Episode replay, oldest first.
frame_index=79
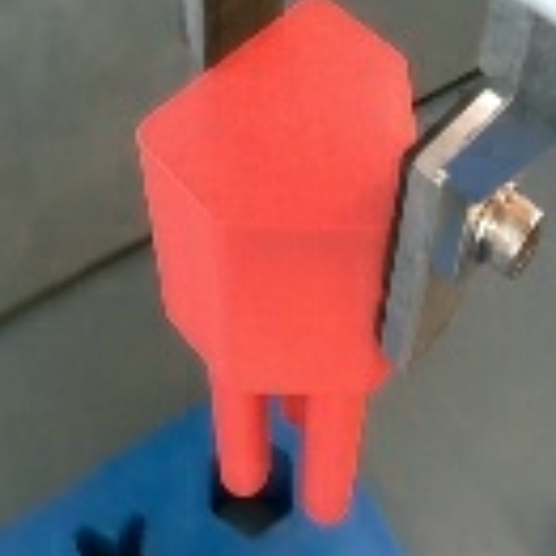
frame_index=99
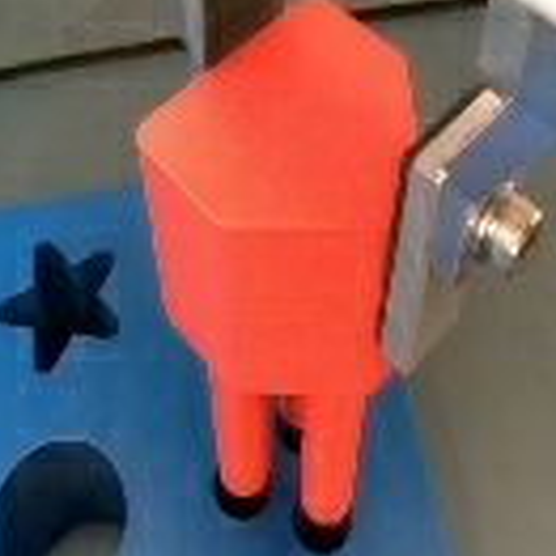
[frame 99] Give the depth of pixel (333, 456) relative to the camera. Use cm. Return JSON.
{"result_cm": 17.3}
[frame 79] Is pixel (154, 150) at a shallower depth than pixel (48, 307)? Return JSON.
{"result": true}
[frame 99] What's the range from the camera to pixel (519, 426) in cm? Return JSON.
{"result_cm": 28.2}
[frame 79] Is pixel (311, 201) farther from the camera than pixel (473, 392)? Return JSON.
{"result": false}
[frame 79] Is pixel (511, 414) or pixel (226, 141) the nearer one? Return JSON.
{"result": "pixel (226, 141)"}
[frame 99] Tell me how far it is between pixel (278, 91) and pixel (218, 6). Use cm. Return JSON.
{"result_cm": 1.7}
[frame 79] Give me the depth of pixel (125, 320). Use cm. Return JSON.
{"result_cm": 41.6}
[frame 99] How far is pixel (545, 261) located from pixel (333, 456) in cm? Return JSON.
{"result_cm": 19.7}
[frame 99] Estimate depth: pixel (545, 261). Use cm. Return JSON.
{"result_cm": 32.7}
